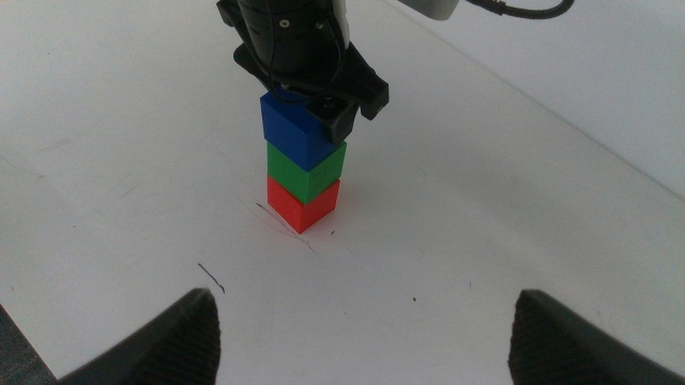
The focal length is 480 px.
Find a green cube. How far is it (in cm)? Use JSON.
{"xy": [305, 183], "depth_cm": 41.3}
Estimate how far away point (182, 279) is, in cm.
43.8
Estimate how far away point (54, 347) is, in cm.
39.1
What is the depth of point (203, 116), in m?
0.558
